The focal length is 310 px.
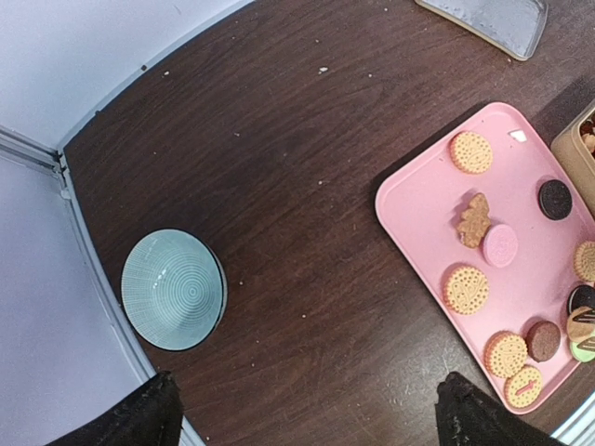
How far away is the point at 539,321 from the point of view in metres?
0.261

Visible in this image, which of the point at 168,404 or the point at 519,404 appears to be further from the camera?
the point at 519,404

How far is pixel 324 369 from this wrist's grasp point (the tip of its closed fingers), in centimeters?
21.6

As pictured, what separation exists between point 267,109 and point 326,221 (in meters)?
0.147

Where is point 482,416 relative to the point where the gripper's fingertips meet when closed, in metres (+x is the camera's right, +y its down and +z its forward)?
(0.045, -0.005, -0.030)

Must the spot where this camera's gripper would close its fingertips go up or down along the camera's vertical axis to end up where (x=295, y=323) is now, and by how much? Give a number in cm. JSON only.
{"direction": "down", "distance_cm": 3.7}

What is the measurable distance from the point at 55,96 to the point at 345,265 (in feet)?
1.502

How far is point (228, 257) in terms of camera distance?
0.318 meters

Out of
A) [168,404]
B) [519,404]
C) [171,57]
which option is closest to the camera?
[168,404]

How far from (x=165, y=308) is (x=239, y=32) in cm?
35.8

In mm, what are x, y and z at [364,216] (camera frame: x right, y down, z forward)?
(59, -16, 307)

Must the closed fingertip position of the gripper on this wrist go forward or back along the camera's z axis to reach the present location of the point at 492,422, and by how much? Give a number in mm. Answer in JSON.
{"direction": "back", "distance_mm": 34}

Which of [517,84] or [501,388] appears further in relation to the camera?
[517,84]

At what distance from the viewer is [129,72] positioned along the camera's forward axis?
0.378 metres

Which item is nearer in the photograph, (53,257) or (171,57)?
(53,257)

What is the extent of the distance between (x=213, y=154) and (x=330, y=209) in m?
0.146

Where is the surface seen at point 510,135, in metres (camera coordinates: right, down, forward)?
(0.235, -0.111, 0.294)

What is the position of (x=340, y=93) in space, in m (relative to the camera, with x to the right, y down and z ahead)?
(0.039, -0.157, 0.328)

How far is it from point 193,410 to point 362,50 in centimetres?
46.6

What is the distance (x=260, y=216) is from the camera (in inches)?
12.58

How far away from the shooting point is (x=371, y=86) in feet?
1.068

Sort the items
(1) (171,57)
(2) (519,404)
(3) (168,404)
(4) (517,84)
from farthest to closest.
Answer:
(1) (171,57), (4) (517,84), (2) (519,404), (3) (168,404)

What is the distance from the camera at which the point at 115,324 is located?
0.358 metres

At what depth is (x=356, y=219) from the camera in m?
0.308

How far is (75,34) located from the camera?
268 millimetres

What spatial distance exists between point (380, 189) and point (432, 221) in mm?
62

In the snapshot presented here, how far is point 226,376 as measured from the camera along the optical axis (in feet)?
0.987
